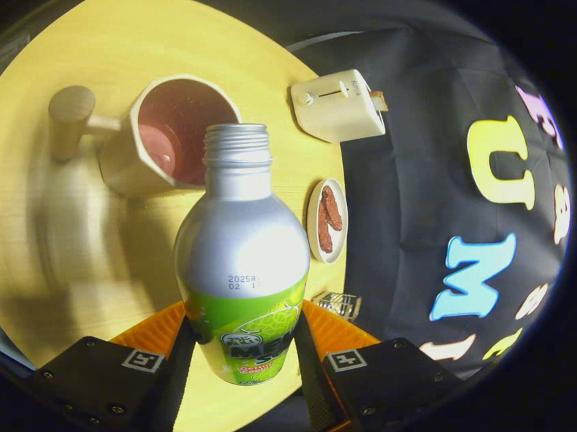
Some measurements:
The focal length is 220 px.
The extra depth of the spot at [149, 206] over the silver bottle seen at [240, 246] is fourteen centimetres.
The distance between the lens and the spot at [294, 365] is forty-six centimetres.
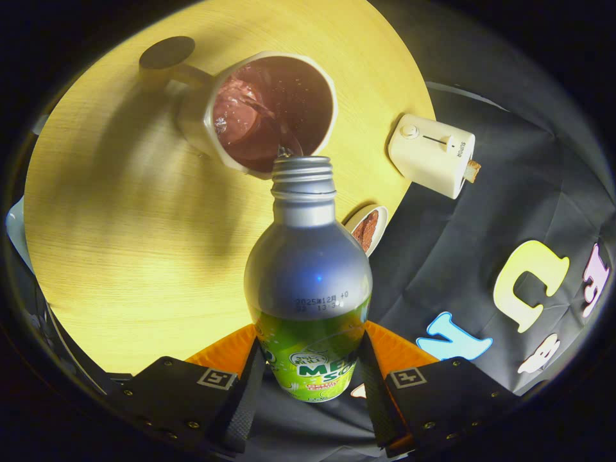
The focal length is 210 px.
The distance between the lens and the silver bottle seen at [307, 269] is eight centimetres.
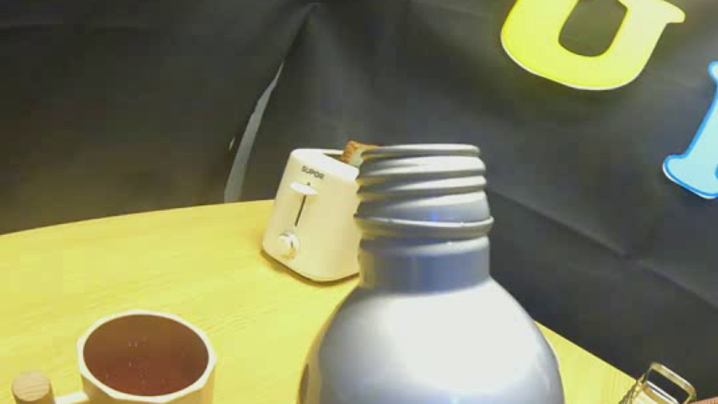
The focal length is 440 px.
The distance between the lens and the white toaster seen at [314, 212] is sixty-one centimetres.
